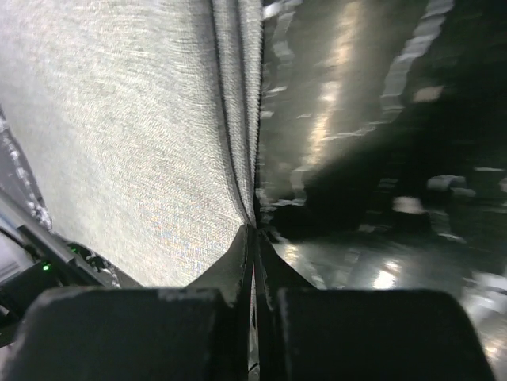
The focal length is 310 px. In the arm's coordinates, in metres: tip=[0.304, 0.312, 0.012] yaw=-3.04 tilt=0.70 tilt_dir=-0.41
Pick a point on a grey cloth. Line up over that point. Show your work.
Grey cloth: at (129, 97)
Going straight down, the gripper lands at: (255, 232)
Offset right in the image ~ -0.074 m
Offset up in the image ~ 0.055 m
Image right, in the arm's axes = (cos(yaw), sin(yaw)) = (cos(-3.04), sin(-3.04)) = (-0.995, -0.101)
Image up, in the arm's axes = (-sin(yaw), cos(yaw)) = (0.101, -0.995)
Move = offset right * image right + offset up * image up = -0.074 * (-0.995, -0.101) + 0.055 * (0.101, -0.995) = (0.079, -0.047) m
Target = tip + move = (0.304, 0.312) + (0.079, -0.047) = (0.383, 0.265) m
Length of the move = sqrt(0.079**2 + (-0.047)**2) = 0.092 m
Lined up already (within 0.02 m)? 0.092 >= 0.02, so no
